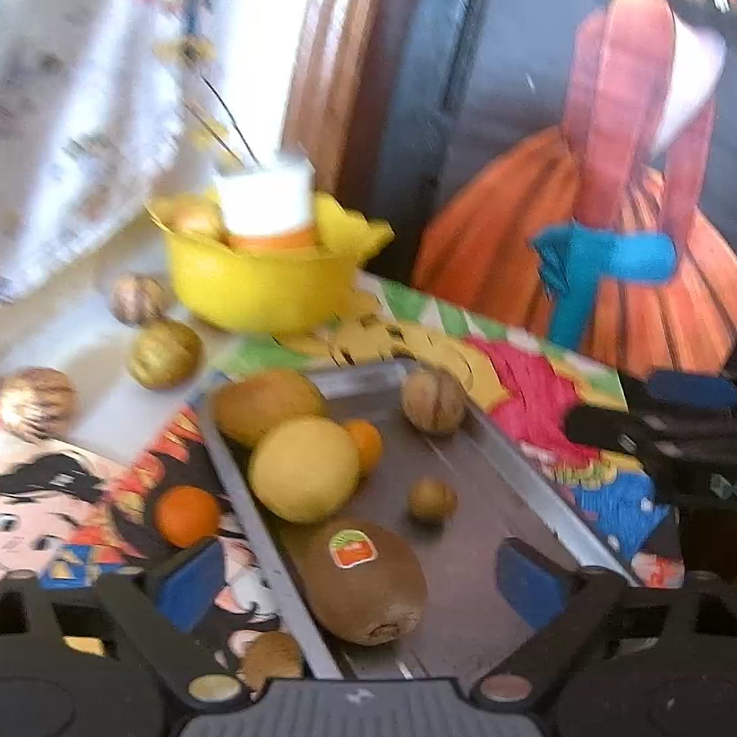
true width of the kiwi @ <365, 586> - 5.4 cm
